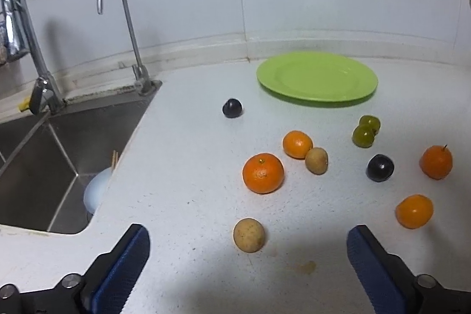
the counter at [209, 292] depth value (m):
0.188
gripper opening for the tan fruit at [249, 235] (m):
0.029
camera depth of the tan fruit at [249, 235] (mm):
204
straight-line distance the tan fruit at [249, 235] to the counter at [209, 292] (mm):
58
